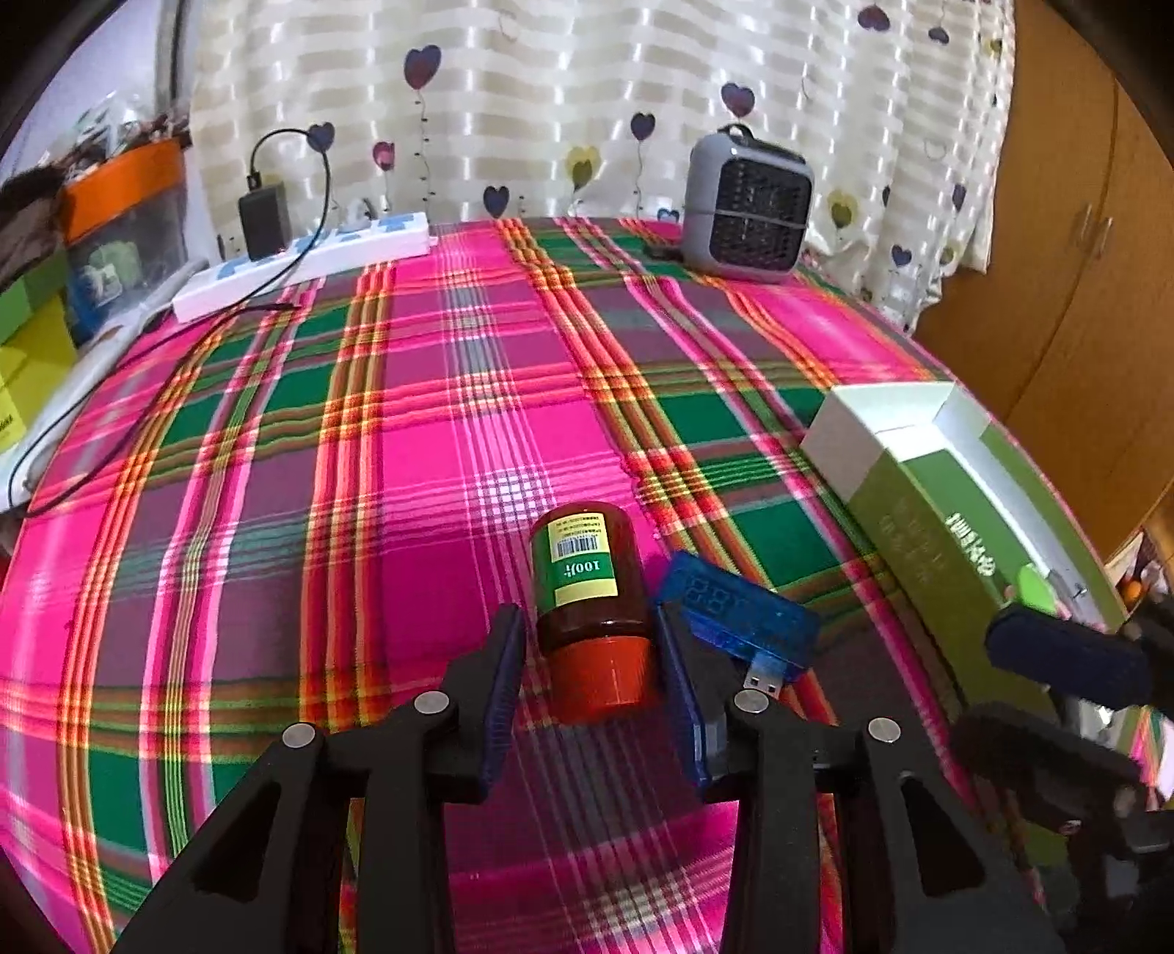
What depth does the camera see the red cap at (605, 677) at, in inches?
3.8
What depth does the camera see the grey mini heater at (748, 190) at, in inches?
11.3
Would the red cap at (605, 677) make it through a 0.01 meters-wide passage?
no
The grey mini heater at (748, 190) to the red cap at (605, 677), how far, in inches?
14.5
